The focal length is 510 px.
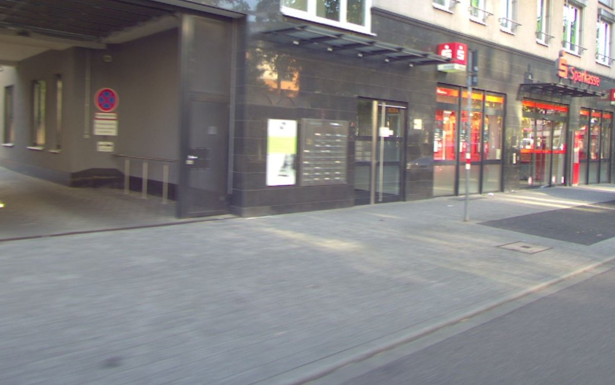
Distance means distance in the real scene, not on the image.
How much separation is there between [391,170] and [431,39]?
3.39 m

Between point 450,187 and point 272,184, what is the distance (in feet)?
26.4

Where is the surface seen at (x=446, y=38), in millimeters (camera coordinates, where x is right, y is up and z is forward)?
(3598, 3838, 13098)

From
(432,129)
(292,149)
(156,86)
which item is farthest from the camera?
(432,129)

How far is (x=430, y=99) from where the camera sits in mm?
12853

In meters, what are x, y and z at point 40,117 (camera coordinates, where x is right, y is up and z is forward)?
(-8.18, 2.20, 15.43)

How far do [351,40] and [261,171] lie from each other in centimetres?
314

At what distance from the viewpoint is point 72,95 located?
12946 millimetres

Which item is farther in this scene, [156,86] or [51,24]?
[156,86]

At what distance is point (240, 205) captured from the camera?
939 centimetres

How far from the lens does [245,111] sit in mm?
9155

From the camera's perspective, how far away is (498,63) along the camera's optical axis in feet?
49.4

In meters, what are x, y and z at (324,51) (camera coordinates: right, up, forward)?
(0.33, 2.77, 10.27)

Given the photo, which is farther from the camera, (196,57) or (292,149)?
(292,149)

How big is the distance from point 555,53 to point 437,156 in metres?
6.95

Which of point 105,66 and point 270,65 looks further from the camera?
point 105,66

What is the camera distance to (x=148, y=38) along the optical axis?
11857 millimetres

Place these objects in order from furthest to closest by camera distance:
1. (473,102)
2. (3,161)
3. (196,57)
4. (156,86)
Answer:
(3,161)
(473,102)
(156,86)
(196,57)

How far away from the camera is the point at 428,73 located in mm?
12687

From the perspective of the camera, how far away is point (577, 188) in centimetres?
1692

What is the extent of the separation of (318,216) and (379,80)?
12.3 ft

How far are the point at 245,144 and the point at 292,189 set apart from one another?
1.40 m

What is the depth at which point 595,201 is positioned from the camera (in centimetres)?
1364
